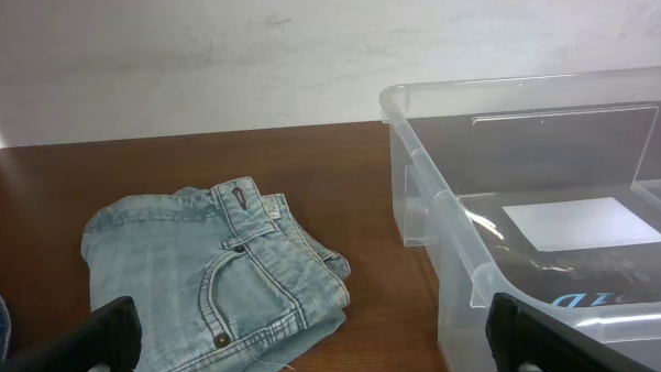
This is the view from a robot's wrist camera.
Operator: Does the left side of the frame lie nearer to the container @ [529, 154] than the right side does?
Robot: No
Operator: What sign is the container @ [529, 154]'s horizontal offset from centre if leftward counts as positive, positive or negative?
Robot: Negative
